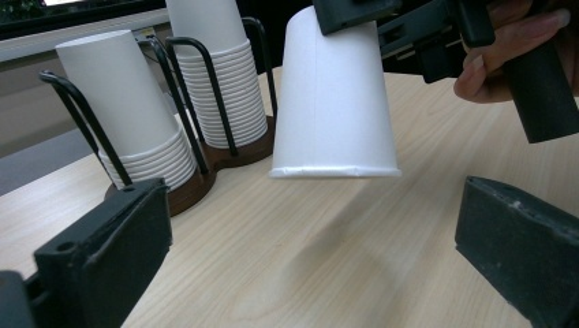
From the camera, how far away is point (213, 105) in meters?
0.293

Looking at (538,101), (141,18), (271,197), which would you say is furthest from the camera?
(141,18)

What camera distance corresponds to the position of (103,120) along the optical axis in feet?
0.747

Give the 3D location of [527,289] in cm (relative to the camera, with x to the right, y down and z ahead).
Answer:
(5.4, 2.8, 6.6)

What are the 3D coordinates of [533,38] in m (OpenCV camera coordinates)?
(0.125, -0.064, 0.151)

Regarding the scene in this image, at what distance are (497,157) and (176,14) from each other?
0.312 m

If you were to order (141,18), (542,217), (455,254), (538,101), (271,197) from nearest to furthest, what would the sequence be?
1. (542,217)
2. (538,101)
3. (455,254)
4. (271,197)
5. (141,18)

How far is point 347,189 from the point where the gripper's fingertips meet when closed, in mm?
147

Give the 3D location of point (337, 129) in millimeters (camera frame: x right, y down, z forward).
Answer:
(23, -17, 142)

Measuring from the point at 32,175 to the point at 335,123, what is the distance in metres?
2.130

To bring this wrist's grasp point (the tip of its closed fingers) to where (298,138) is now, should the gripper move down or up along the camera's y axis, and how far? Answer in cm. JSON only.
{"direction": "up", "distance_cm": 2.0}

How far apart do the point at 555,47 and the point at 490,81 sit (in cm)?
3.2

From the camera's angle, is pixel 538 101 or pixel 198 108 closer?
pixel 538 101

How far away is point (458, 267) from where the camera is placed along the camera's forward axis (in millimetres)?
179

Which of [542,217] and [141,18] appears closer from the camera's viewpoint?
[542,217]

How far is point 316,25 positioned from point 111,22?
1553mm

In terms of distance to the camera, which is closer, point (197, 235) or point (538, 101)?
point (538, 101)

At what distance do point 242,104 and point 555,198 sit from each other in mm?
270

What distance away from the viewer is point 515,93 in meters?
0.171

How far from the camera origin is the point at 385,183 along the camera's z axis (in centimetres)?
25.4

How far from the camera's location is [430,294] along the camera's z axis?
0.166 m

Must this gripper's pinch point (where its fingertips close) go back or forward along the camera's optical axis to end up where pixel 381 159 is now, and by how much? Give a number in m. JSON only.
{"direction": "forward", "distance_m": 0.031}

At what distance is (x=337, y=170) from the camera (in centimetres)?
13.7

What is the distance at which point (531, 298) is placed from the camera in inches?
2.58

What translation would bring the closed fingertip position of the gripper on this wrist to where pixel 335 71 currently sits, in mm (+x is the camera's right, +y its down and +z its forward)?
(13, -53, 34)

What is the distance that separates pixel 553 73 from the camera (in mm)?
158

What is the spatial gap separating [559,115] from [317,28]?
0.453 ft
